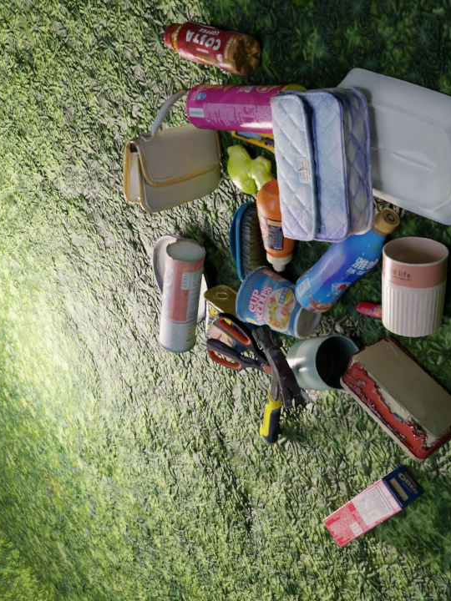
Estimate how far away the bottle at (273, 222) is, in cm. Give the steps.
Opposite edges: (264, 185), (285, 267)
Physical span ≈ 12.9 cm
Span in pixels = √((285 - 264)² + (267 - 185)²) = 85 px
Focal length ≈ 770 px
Depth = focal length × physical span / span in pixels = 770 × 12.9 / 85 = 116.9 cm
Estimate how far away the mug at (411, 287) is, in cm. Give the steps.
Opposite edges: (417, 236), (409, 336)
Physical span ≈ 13.1 cm
Span in pixels = √((417 - 409)² + (336 - 236)²) = 100 px
Depth = focal length × physical span / span in pixels = 770 × 13.1 / 100 = 100.9 cm
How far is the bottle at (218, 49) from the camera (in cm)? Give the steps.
Opposite edges: (163, 34), (261, 59)
Physical span ≈ 14.9 cm
Span in pixels = √((261 - 163)² + (59 - 34)²) = 101 px
Depth = focal length × physical span / span in pixels = 770 × 14.9 / 101 = 113.6 cm
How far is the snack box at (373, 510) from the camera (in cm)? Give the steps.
Opposite edges: (331, 534), (415, 479)
Physical span ≈ 16.1 cm
Span in pixels = √((415 - 331)² + (534 - 479)²) = 100 px
Depth = focal length × physical span / span in pixels = 770 × 16.1 / 100 = 124.0 cm
